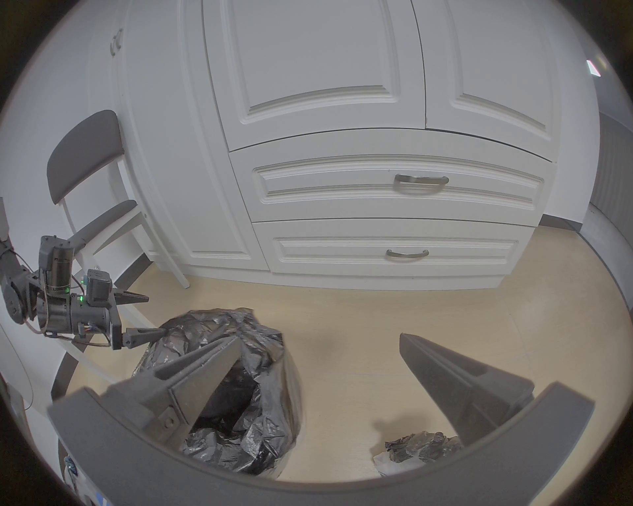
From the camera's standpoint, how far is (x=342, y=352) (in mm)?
393

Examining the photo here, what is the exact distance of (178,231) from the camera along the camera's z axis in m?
0.52

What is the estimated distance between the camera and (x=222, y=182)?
37.2cm

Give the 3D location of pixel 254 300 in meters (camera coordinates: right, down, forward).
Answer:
(-0.218, 0.165, 0.563)

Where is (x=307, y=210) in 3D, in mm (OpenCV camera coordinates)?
(-20, -98, 383)

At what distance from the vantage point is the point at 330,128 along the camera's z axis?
0.27m

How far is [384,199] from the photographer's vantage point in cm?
33.0

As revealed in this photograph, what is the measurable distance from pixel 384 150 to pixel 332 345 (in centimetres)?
45.8

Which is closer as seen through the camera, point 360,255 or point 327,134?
point 327,134

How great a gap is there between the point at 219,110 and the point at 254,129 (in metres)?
0.10

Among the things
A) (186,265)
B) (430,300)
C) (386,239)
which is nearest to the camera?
(386,239)

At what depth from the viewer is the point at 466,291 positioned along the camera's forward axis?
0.45 metres

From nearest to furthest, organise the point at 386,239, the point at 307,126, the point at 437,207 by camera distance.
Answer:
the point at 307,126 < the point at 437,207 < the point at 386,239

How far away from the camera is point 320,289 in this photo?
56.3 centimetres

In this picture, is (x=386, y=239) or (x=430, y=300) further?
(x=430, y=300)

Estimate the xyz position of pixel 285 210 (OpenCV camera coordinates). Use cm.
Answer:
(-7.4, -10.2, 39.1)

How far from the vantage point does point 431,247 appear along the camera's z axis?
375 mm

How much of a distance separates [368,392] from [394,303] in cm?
26.3

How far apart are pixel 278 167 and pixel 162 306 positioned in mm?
774

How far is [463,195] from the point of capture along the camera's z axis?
281mm

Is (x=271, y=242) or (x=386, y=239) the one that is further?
(x=271, y=242)

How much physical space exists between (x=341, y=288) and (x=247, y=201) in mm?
383

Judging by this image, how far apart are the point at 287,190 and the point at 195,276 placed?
66.0cm
